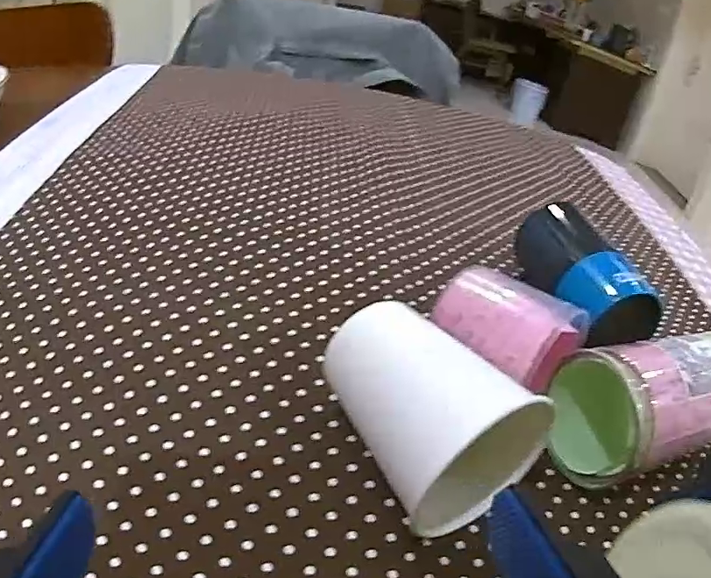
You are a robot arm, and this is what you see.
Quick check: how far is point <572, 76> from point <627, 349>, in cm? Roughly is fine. approx. 395 centimetres
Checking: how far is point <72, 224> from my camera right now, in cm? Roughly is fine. approx. 33 centimetres
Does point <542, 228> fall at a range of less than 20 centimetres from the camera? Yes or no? no
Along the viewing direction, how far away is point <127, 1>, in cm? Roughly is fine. approx. 192 centimetres
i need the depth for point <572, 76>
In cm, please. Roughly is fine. approx. 354 centimetres
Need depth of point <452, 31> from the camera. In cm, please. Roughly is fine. approx. 432 centimetres
